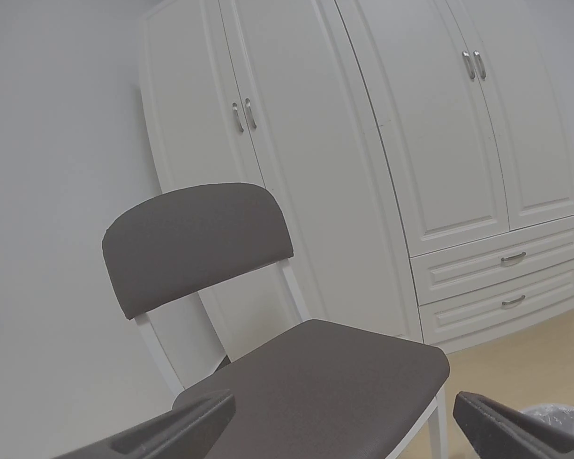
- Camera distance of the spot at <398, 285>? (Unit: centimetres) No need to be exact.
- The depth is 75cm.
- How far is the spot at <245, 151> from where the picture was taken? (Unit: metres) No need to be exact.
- The depth is 0.82m.
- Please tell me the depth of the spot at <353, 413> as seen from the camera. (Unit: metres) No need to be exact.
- The spot at <353, 413> sits about 0.23m away.
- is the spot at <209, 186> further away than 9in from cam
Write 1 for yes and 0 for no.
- 1
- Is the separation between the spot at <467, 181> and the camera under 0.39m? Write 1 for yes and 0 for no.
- 0
